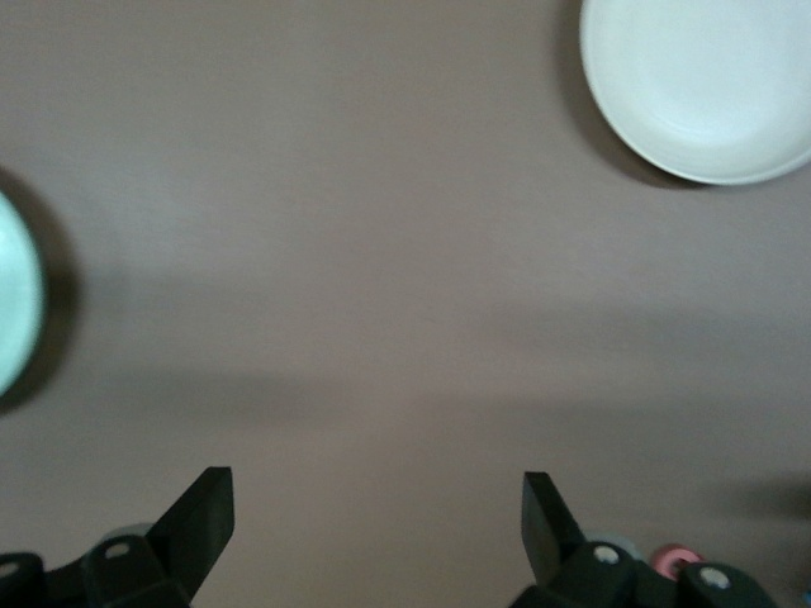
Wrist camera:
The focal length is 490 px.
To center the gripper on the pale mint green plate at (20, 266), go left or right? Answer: Hmm, left.
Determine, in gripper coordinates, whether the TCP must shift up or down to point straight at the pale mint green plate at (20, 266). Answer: It's up in the gripper's frame.
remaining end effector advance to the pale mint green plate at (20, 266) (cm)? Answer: Something like 18.4 cm.
